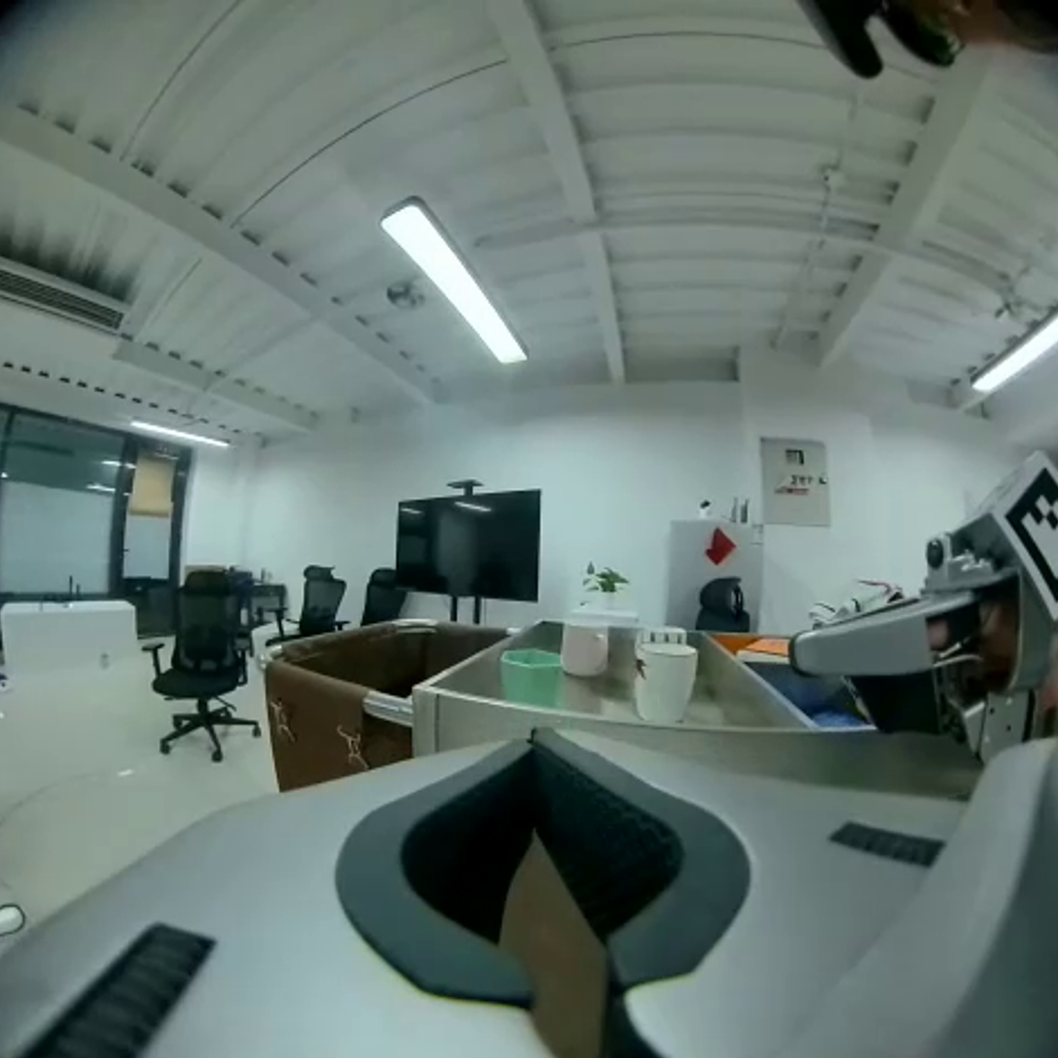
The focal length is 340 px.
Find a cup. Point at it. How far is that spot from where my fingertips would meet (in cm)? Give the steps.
Where the fingertips would meet: pixel (552, 726), depth ≈ 11.0 cm
Cup: pixel (532, 674), depth ≈ 33.2 cm
Ahead = object depth - fingertip depth = 33.2 - 11.0 = 22.2 cm
Right of the fingertips ≈ -0.5 cm
Down from the fingertips ≈ 5.1 cm
Total distance = √(ahead² + right² + down²) = √(22.2² + (-0.5)² + 5.1²) = 22.8 cm
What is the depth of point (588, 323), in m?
2.015
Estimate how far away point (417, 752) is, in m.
0.277
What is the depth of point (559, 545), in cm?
259.1
